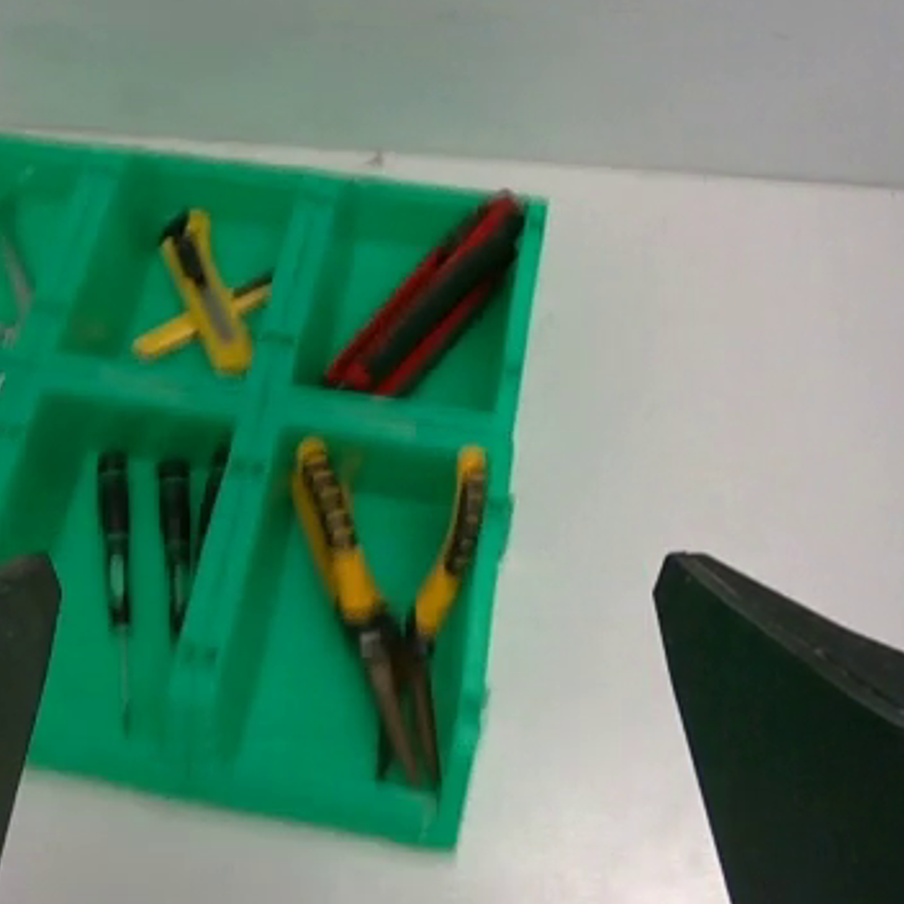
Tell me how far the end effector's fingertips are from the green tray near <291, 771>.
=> roughly 322 mm
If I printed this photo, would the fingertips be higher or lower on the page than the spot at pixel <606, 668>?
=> higher
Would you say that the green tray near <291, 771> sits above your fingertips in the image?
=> no
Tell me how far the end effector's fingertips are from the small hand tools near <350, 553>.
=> roughly 317 mm
